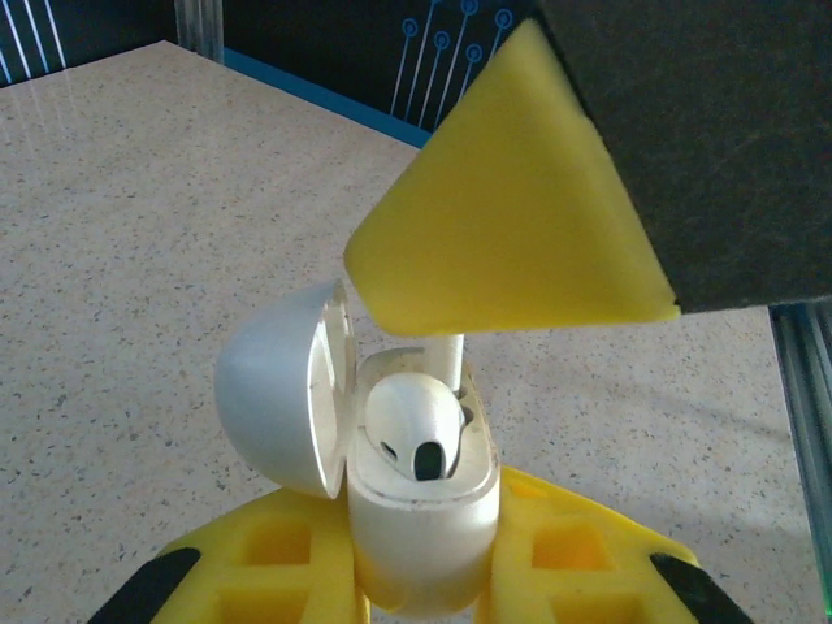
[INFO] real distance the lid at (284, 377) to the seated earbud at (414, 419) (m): 0.017
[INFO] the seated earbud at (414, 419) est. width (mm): 12
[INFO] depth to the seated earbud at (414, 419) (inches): 2.5
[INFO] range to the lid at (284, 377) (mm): 58
